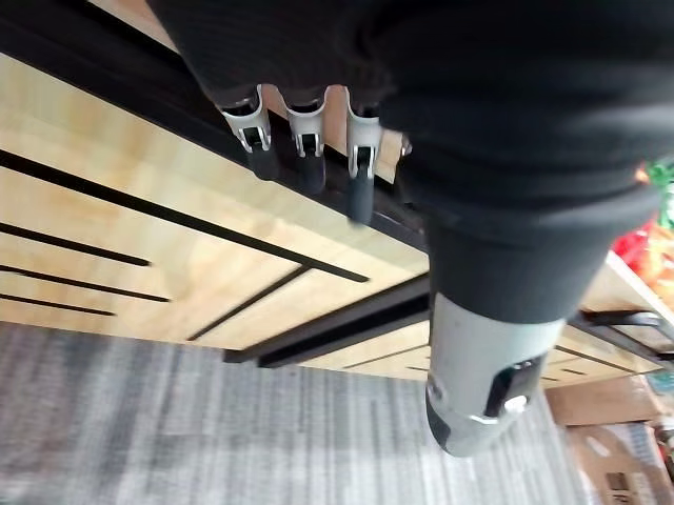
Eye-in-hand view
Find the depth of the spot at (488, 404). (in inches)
It's 3.9 in away.

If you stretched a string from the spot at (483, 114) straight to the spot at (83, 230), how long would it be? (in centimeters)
Looks like 22.2 cm.

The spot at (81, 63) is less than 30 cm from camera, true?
Yes

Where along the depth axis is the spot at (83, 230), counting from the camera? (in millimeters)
185 mm from the camera.

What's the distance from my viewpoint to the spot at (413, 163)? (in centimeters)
The spot at (413, 163) sits about 6.4 cm away.

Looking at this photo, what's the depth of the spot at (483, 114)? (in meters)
Roughly 0.047 m.

